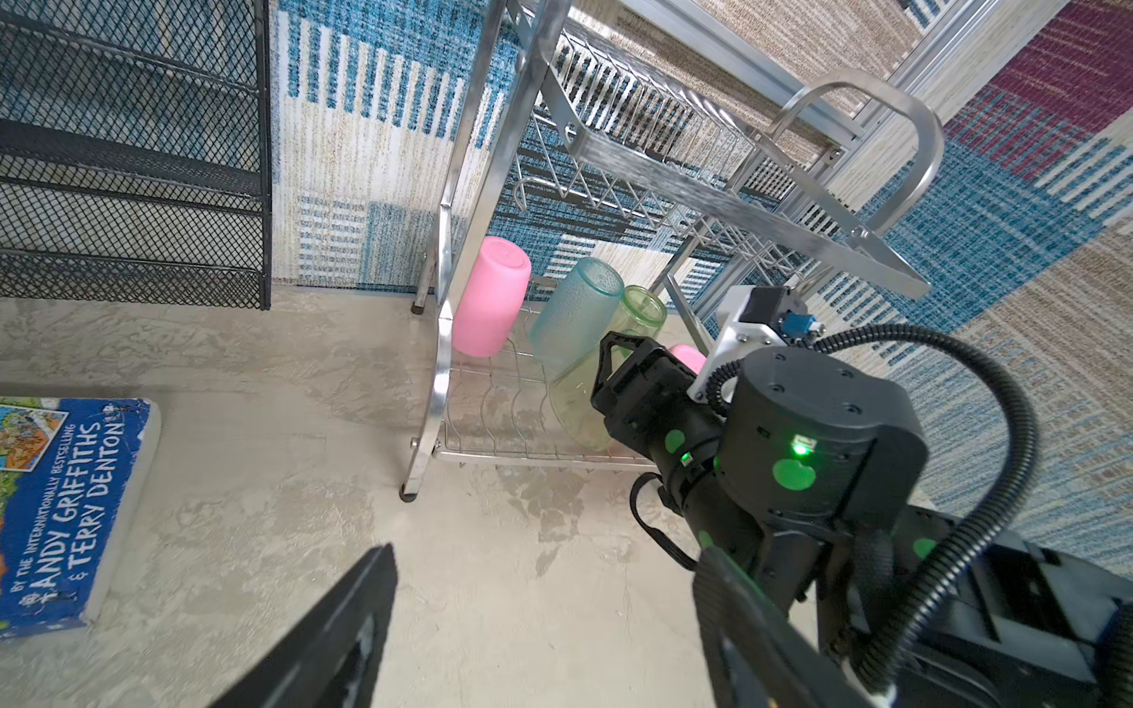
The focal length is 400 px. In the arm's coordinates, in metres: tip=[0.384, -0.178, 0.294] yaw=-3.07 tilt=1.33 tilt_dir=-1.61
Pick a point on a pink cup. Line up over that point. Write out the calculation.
Pink cup: at (501, 269)
Going straight down, the gripper lands: below the image
Error right in the image ~ 0.008 m
Error up in the image ~ 0.288 m
Image right, in the arm's axes = (cos(yaw), sin(yaw)) = (cos(-3.07), sin(-3.07)) = (-0.997, -0.072)
Image up, in the arm's axes = (-sin(yaw), cos(yaw)) = (0.072, -0.997)
Move = error right * image right + error up * image up = 0.008 * (-0.997, -0.072) + 0.288 * (0.072, -0.997) = (0.013, -0.288) m
Goal = tip + move = (0.384, -0.178) + (0.013, -0.288) = (0.397, -0.466) m
Distance to move = sqrt(0.013**2 + (-0.288)**2) = 0.288 m
Already lined up (within 0.02 m)? 0.288 >= 0.02, so no
